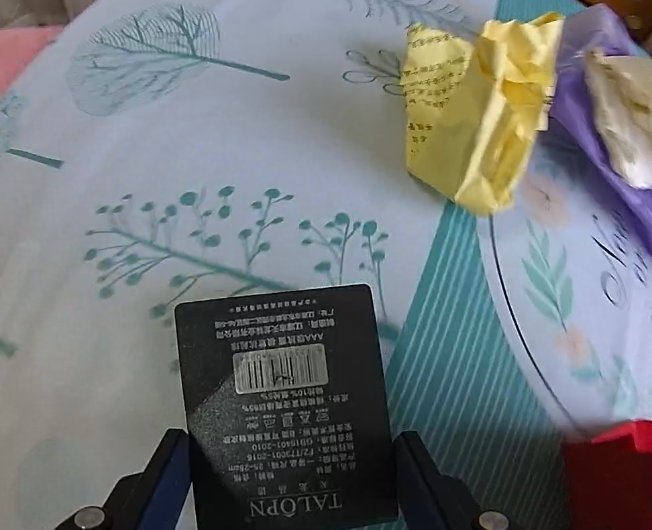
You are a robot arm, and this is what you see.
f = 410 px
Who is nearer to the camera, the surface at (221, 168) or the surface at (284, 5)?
the surface at (221, 168)
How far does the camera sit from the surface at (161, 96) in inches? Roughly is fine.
7 inches
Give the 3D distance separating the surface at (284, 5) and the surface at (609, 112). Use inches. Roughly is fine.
7 inches
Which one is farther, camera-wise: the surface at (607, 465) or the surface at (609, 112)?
the surface at (609, 112)
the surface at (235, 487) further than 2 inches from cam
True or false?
true
